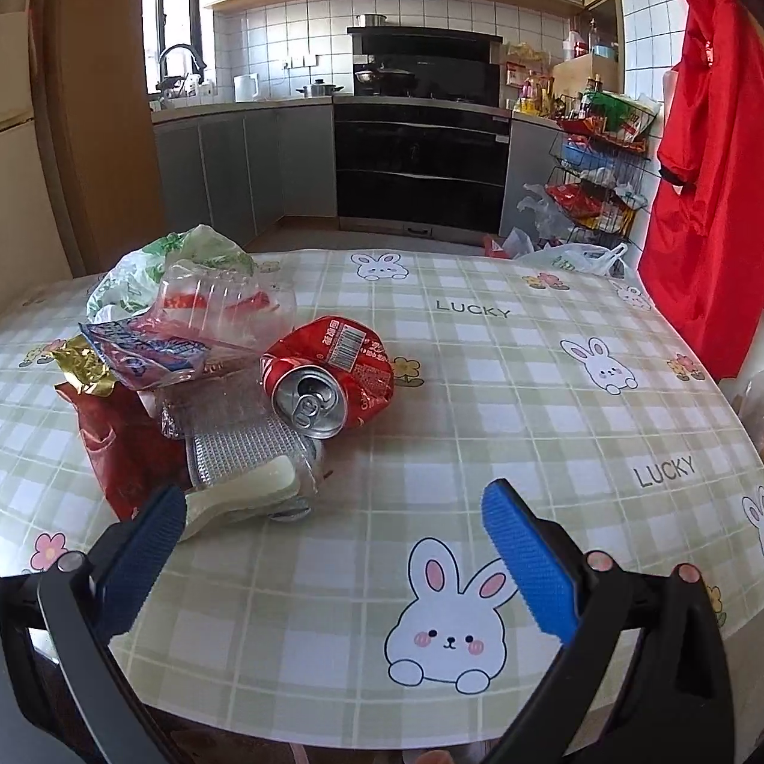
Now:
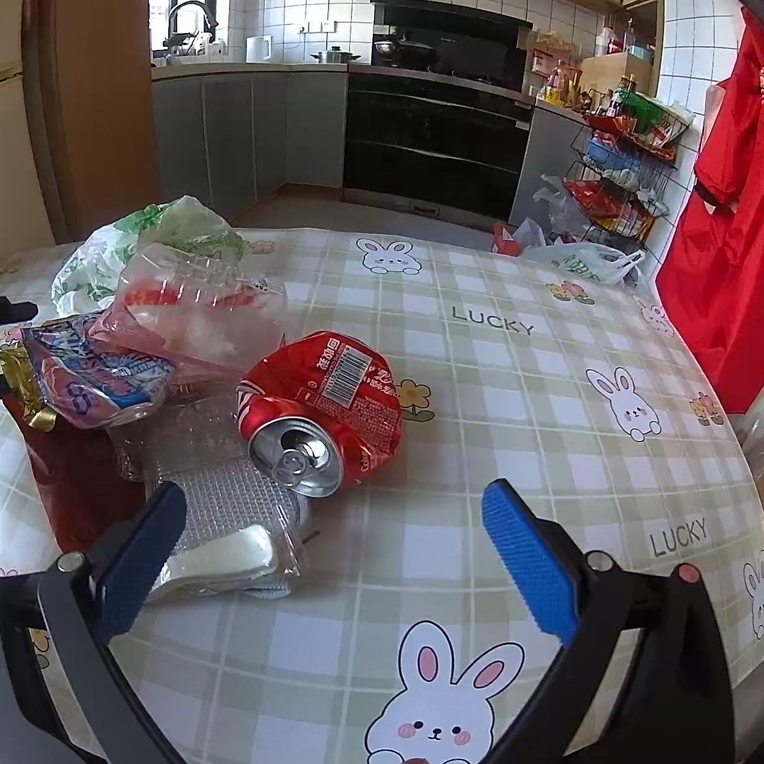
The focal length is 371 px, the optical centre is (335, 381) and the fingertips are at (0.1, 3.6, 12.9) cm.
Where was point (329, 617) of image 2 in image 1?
[345, 538]
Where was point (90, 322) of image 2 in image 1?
[134, 321]
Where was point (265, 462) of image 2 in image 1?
[285, 414]
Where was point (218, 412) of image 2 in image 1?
[246, 380]
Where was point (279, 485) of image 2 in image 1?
[298, 433]
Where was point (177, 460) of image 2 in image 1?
[213, 420]
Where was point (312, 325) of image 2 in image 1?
[317, 317]
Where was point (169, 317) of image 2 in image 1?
[201, 317]
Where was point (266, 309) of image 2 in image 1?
[279, 310]
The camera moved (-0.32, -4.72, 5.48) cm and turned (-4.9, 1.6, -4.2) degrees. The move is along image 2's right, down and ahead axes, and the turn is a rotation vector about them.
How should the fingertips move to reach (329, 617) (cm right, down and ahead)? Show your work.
Same point in image 1: (345, 538)
Lens distortion: too large to triangulate
Depth by eye ≈ 16.8 cm
Right of the camera ≈ -0.3 cm
Down from the camera ≈ 12.6 cm
From the fingertips = (right, down, depth) - fingertips = (-0.3, 12.6, 16.8) - (0.1, 3.6, 12.9) = (-0.4, 9.0, 3.9) cm
Between the fingers? no
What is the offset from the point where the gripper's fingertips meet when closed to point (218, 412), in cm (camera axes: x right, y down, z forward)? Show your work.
Same point in image 1: (246, 380)
Lens distortion: small
With the camera's turn undone = (246, 380) rotated by (4.9, -1.6, 4.2) degrees = (236, 341)
Parallax in y = 341 - 412 = -71 px
Pixels from centre = 341 - 381 = -40 px
Depth = (focal length × move down - pixels from centre × move ahead) / parallax = (371 × (-4.72) - (-40) × 5.48) / (-71) = (-1751.12 - (-219.2)) / (-71) = -1531.92 / (-71) = 21.6 cm
Right of the camera ≈ -7.0 cm
Down from the camera ≈ 1.9 cm
From the fingertips = (right, down, depth) - fingertips = (-7.0, 1.9, 21.6) - (0.1, 3.6, 12.9) = (-7.1, -1.7, 8.7) cm
Between the fingers? no
